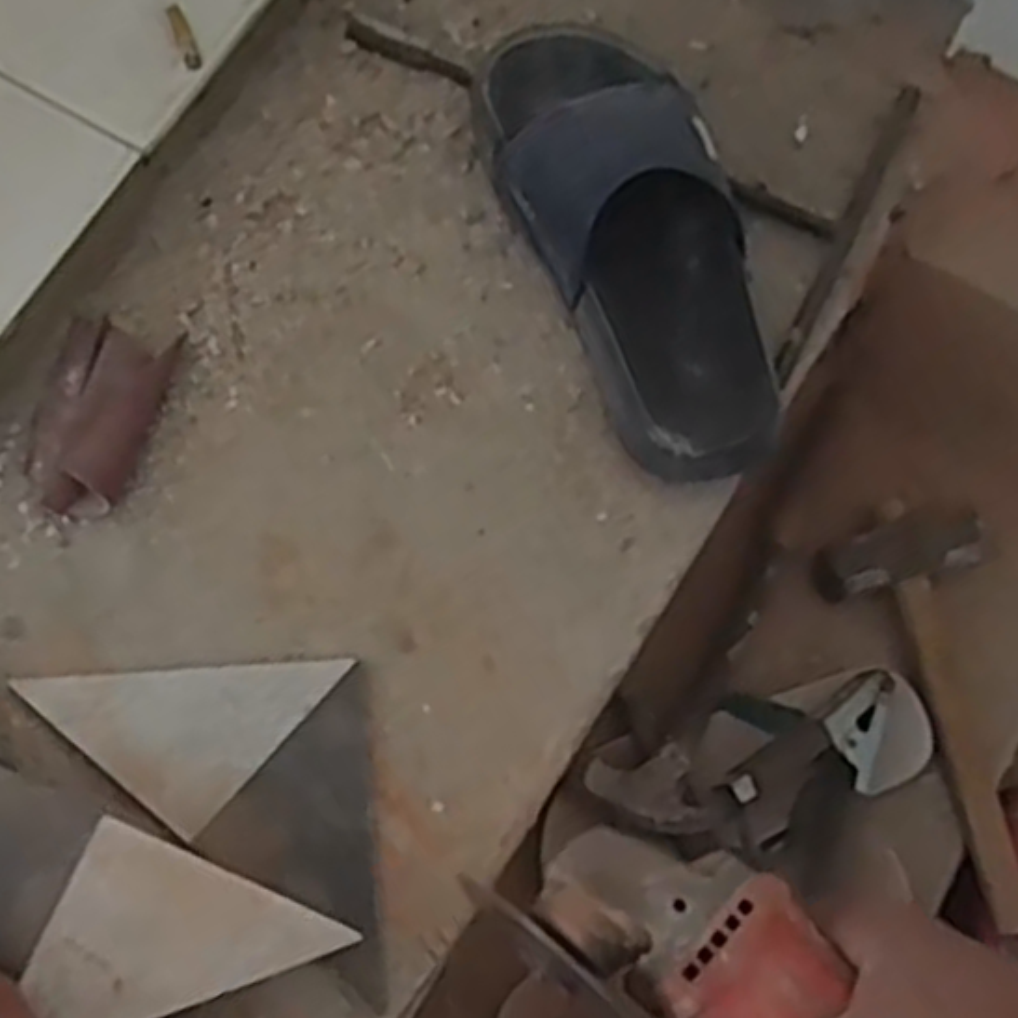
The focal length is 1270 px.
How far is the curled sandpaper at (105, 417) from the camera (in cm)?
65.4
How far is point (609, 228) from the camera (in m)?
0.628
